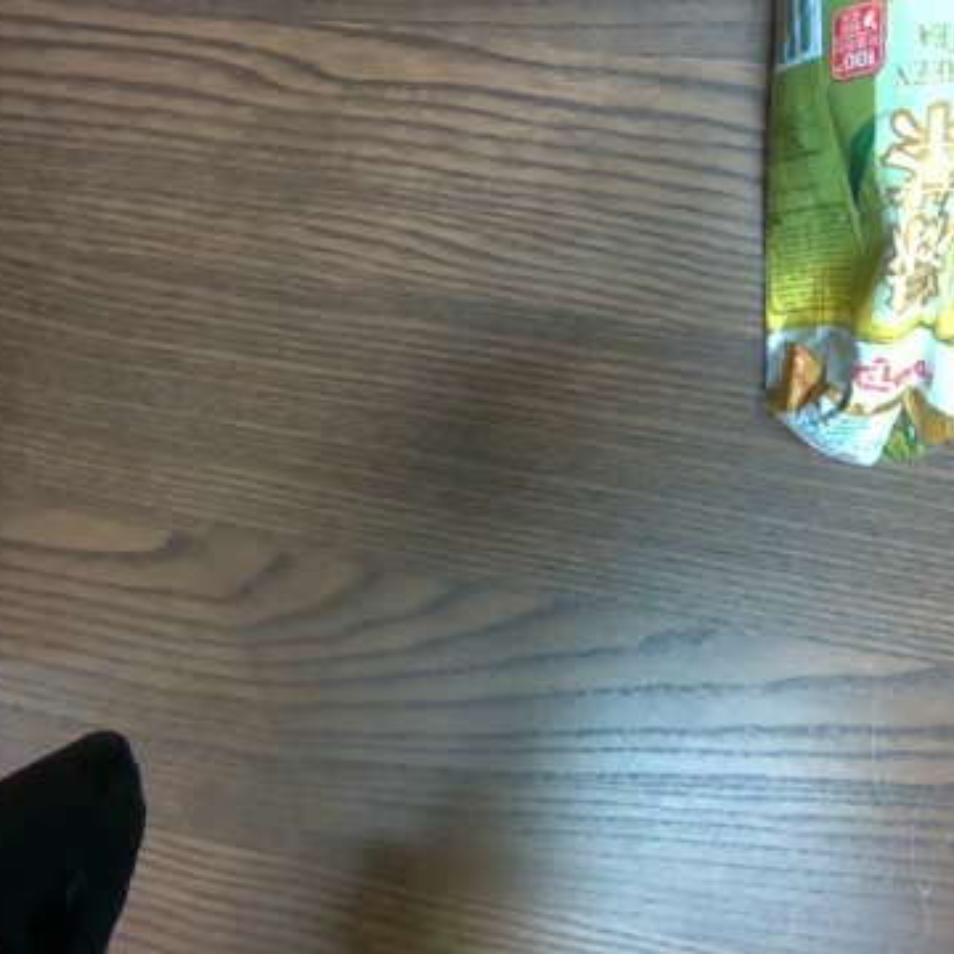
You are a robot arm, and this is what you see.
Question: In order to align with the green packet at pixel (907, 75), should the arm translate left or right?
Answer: Right, no doubt.

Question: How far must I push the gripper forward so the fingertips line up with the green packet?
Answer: That'd be 13.6 cm.

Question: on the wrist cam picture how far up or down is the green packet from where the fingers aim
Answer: You need 7.0 cm up.

